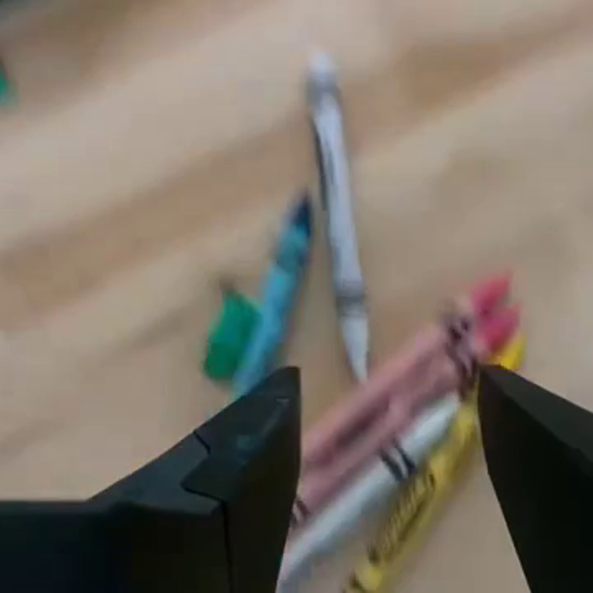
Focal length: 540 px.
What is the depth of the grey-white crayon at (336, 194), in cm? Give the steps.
True size ≈ 9.7 cm
Edges: (318, 55), (362, 380)
Size in pixels = √((362 - 318)² + (380 - 55)²) = 328 px
Distance from the camera = focal length × true size / size in pixels = 540 × 9.7 / 328 = 16.0 cm
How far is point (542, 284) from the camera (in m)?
0.153
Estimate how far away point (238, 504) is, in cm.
6.0
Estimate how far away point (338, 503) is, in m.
0.144
